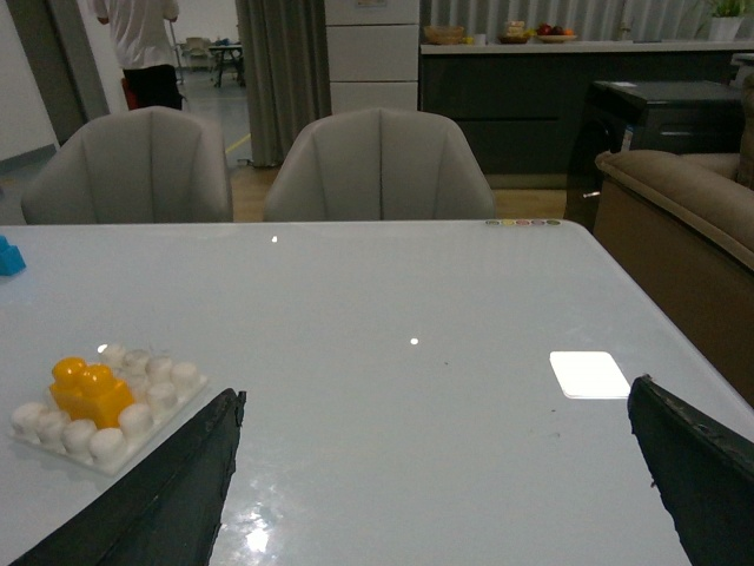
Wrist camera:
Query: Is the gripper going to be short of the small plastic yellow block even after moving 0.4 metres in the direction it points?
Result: nope
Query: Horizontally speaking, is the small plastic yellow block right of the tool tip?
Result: nope
